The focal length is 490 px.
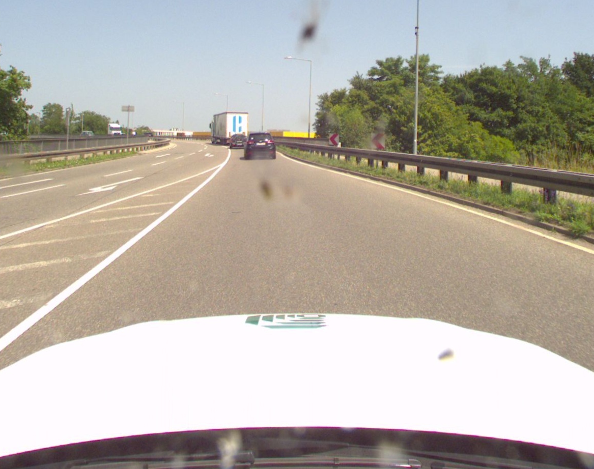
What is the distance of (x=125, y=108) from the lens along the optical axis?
3465 cm

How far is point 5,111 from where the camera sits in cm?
2424

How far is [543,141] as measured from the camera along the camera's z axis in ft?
127

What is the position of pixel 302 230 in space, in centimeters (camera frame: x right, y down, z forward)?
(6, -8, 771)

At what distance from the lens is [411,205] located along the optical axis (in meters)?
10.2

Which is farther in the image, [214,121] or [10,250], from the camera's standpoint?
[214,121]

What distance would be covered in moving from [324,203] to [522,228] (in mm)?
4001

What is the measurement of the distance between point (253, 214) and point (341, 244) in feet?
9.57

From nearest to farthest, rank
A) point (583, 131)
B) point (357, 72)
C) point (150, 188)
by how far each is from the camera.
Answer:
point (150, 188) → point (357, 72) → point (583, 131)

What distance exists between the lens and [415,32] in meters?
21.3

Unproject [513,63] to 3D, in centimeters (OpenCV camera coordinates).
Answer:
(2621, -2032, 5790)

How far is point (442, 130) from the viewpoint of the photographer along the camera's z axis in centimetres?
3371

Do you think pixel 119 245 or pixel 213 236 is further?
pixel 213 236

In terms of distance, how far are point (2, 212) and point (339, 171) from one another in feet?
38.5

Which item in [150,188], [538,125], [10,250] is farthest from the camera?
[538,125]

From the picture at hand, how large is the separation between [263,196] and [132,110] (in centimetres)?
2669

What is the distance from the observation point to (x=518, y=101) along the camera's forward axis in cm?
4095

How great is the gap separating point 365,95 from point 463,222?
120 feet

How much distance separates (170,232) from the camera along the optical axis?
769 cm

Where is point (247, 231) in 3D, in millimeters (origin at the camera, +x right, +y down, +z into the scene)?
(-777, -73, 7787)

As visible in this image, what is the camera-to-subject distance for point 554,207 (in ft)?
27.7

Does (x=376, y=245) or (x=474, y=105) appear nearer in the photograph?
(x=376, y=245)

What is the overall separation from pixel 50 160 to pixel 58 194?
11702mm
